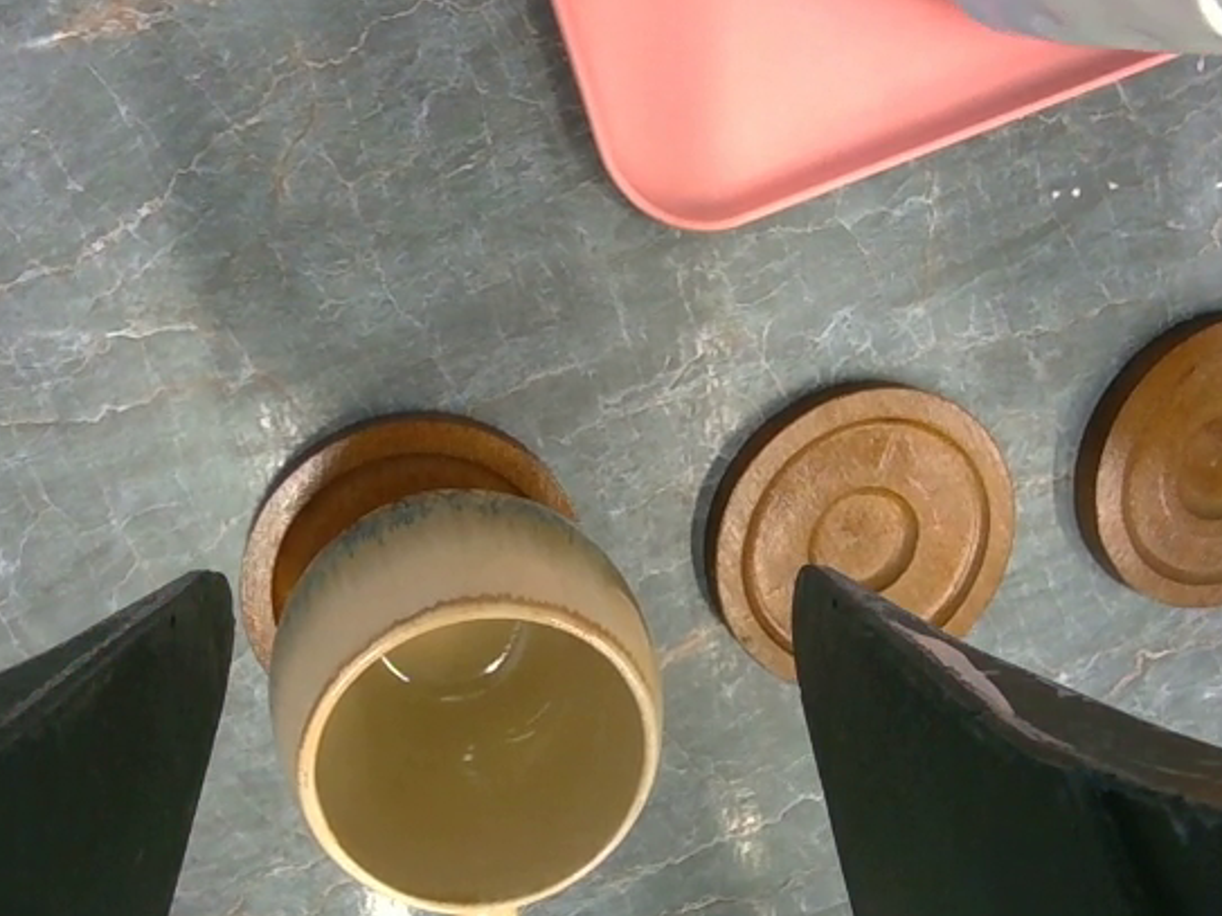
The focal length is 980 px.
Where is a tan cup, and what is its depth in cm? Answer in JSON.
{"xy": [466, 698], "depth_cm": 30.7}
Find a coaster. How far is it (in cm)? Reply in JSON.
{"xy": [872, 487], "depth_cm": 32.6}
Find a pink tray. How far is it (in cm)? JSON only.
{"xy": [786, 68], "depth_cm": 28.8}
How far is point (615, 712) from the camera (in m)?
0.25
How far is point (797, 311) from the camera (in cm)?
31.3
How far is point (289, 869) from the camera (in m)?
0.34
